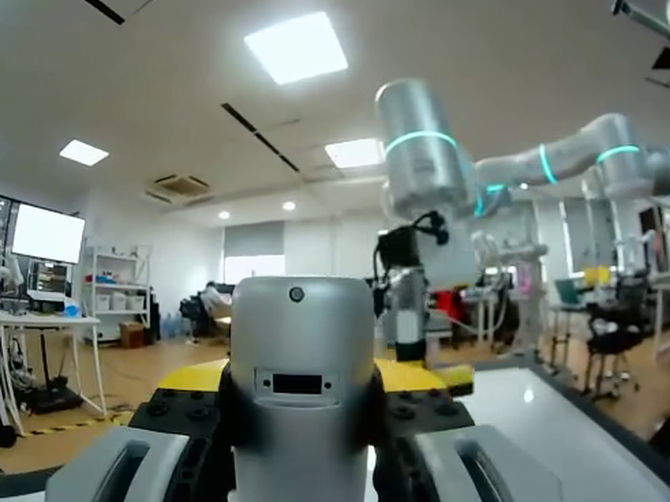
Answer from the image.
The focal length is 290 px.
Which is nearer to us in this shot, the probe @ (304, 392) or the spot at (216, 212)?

the probe @ (304, 392)

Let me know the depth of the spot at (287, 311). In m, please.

0.081 meters

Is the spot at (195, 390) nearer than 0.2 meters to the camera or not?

yes

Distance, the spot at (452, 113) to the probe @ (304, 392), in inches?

123.7 inches

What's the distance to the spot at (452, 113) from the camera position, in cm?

257.9 centimeters

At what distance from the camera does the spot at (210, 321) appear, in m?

4.800 meters

